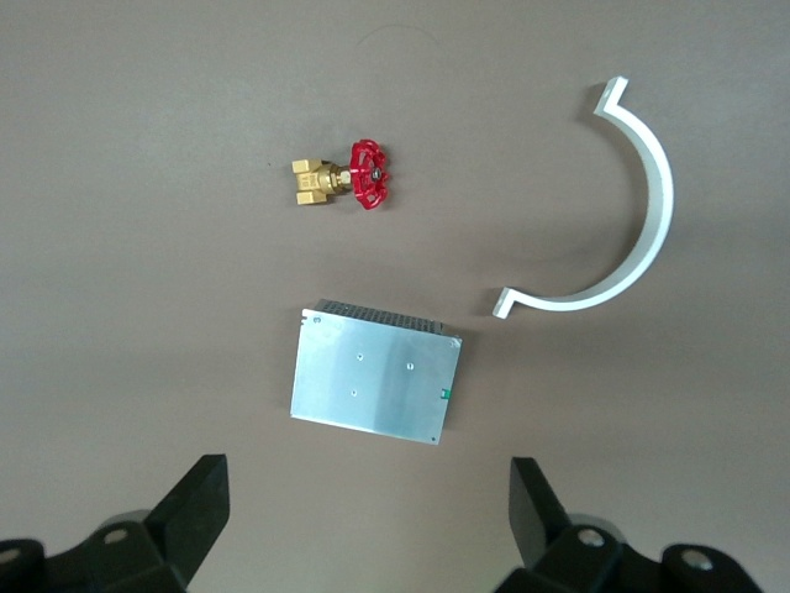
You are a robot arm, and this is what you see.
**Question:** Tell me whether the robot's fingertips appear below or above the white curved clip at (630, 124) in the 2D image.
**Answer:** below

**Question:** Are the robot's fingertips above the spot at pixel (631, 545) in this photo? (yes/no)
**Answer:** yes

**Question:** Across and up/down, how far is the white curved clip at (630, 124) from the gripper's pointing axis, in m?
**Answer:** right 0.178 metres, then up 0.175 metres

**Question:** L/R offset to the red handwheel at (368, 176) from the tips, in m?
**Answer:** left 0.013 metres

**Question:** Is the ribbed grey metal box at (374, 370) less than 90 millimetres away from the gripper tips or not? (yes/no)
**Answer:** no

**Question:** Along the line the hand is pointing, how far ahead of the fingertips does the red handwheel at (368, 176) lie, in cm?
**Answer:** 20.1 centimetres

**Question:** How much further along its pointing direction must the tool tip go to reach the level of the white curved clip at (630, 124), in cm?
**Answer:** 19.7 centimetres

